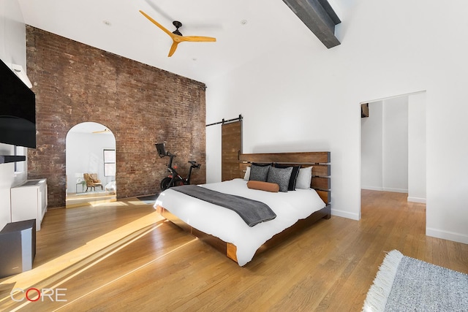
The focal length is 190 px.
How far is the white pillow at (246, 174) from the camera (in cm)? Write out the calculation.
Endpoints: (248, 165), (246, 180)
Physical size ≈ 34.6 cm
Size in pixels = sqrt((248 - 246)^2 + (180 - 165)^2) = 15 px
Depth = focal length * physical size / size in pixels = 190 * 34.6 / 15 = 438.3 cm
